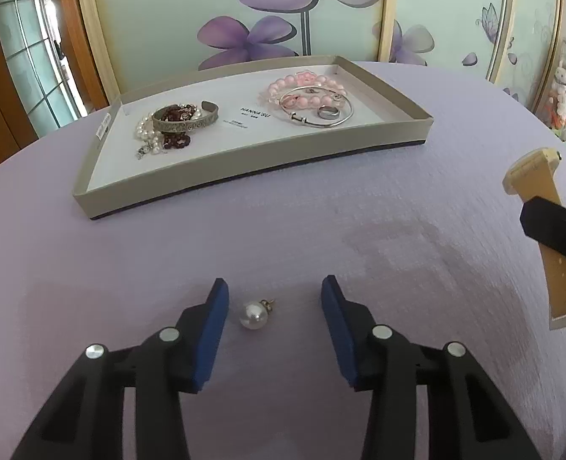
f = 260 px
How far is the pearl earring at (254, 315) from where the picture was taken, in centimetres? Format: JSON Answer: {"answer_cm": 11.3}
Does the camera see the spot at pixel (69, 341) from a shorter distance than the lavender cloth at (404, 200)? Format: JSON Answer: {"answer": true}
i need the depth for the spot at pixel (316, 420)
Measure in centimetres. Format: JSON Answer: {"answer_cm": 9.0}
